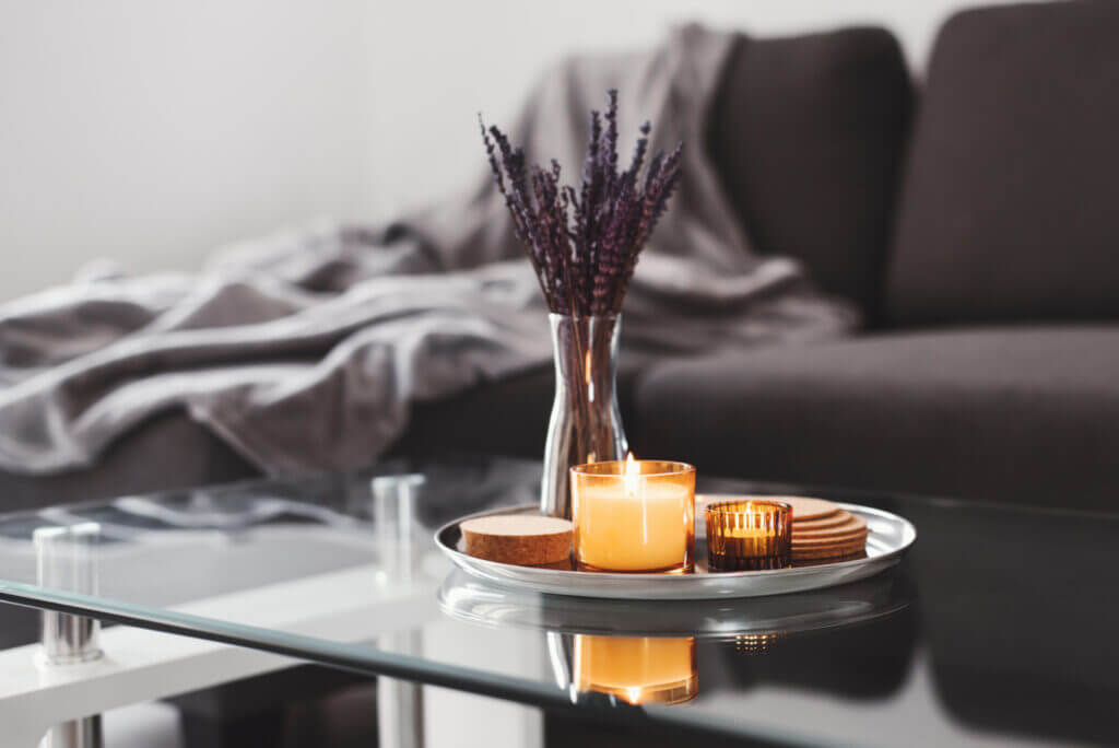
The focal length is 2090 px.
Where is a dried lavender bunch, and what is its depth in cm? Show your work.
Pixel: (586, 215)
Endpoints: (574, 314), (612, 90)
Size in the image = √((612 − 574)² + (314 − 90)²) = 227 px
Real size ≈ 16.1 cm
Depth = focal length × real size ÷ size in the image = 2090 × 16.1 ÷ 227 = 148.2 cm
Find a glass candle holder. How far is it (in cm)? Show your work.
Pixel: (634, 516)
Endpoints: (572, 511), (694, 522)
Size in the image = √((694 − 572)² + (522 − 511)²) = 122 px
Real size ≈ 8.2 cm
Depth = focal length × real size ÷ size in the image = 2090 × 8.2 ÷ 122 = 140.5 cm
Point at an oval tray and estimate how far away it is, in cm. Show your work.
Pixel: (701, 581)
Endpoints: (456, 564), (898, 561)
Size in the image = √((898 − 456)² + (564 − 561)²) = 442 px
Real size ≈ 29.3 cm
Depth = focal length × real size ÷ size in the image = 2090 × 29.3 ÷ 442 = 138.5 cm
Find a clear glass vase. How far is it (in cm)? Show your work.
Pixel: (580, 406)
Endpoints: (565, 517), (595, 318)
Size in the image = √((595 − 565)² + (517 − 318)²) = 201 px
Real size ≈ 14.8 cm
Depth = focal length × real size ÷ size in the image = 2090 × 14.8 ÷ 201 = 153.9 cm
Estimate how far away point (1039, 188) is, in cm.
287.6
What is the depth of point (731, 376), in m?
2.416
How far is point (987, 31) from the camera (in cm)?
302.1
